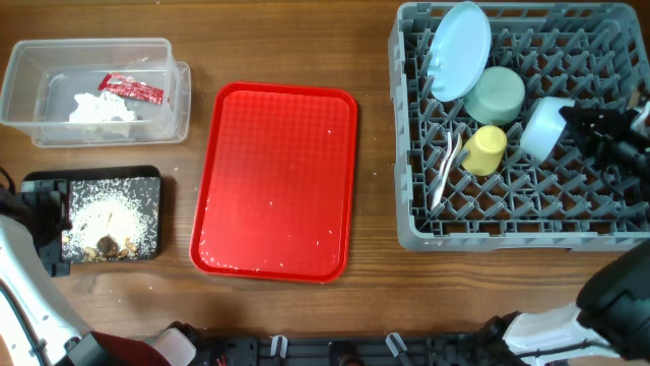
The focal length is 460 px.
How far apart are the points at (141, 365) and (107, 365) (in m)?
0.035
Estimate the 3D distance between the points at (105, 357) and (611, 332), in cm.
48.3
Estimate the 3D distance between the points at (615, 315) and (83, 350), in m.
0.495
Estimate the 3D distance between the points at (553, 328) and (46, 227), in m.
0.659
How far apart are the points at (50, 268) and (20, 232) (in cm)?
20.2
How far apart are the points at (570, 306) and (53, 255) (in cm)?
68.3
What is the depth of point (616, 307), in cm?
45.6
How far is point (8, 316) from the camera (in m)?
0.413
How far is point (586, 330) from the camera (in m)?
0.506
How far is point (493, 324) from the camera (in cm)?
71.2
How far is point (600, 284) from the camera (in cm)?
48.3
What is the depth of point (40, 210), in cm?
61.2
